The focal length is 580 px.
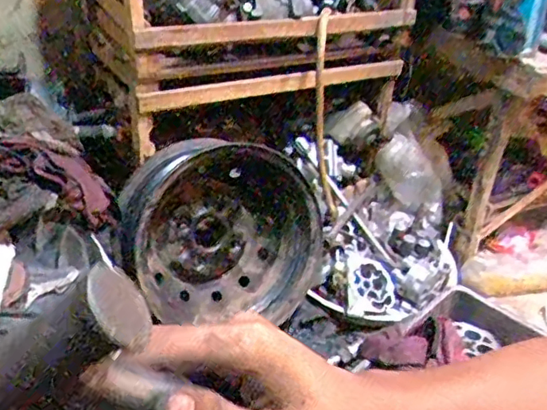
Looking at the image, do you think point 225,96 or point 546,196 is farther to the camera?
point 546,196

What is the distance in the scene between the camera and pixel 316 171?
1225 mm

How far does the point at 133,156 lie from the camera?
1.079 metres

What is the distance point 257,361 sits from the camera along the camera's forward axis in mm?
257

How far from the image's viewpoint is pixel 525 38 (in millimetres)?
1030

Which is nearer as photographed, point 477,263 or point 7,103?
point 7,103

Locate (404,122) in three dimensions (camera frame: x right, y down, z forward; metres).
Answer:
(0.289, -0.182, 1.283)

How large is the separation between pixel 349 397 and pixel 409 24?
1.012m

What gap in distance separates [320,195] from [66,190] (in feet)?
1.717

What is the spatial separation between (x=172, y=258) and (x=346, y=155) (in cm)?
47.1

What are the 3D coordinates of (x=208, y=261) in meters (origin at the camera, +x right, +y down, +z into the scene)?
(-0.122, 0.108, 1.102)

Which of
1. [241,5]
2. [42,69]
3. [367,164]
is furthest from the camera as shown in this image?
[367,164]

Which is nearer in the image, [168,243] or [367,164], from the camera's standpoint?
[168,243]

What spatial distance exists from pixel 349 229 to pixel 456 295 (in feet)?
0.911

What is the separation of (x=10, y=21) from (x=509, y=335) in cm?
110.5

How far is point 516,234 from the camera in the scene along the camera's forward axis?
4.453ft

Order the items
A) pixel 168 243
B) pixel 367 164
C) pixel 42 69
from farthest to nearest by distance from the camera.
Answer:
pixel 367 164, pixel 42 69, pixel 168 243

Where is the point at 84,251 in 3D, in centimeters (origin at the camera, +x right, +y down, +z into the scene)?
(-29.9, 7.4, 92.3)

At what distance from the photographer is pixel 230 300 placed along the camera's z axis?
1113 millimetres

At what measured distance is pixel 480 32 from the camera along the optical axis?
1.043 metres

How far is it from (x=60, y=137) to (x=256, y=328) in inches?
33.00

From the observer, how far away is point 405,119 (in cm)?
127.7

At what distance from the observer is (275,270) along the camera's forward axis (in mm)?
1124
